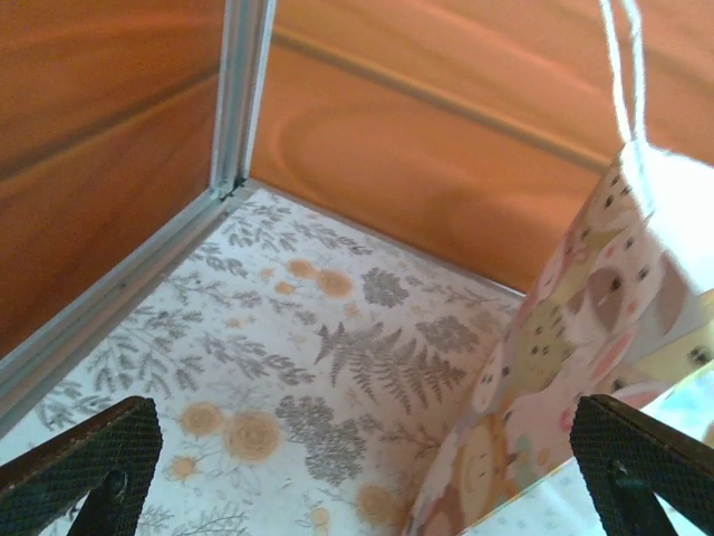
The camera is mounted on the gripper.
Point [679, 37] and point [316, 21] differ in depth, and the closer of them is point [679, 37].
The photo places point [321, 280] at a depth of 19.0 in.
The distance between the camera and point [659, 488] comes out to 2.7 in.
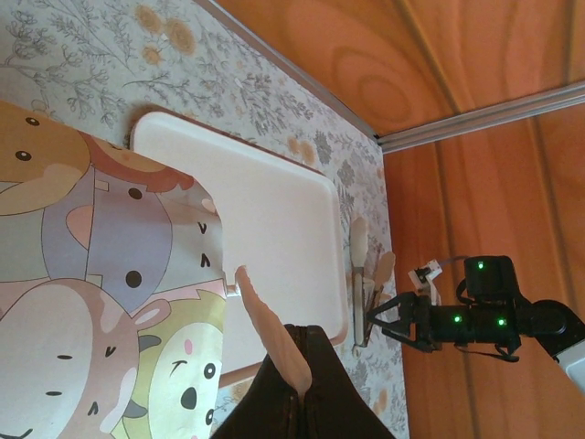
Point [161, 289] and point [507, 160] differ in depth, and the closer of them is point [161, 289].
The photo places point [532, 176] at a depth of 29.4 in.
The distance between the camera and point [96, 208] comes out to 4.8 in.
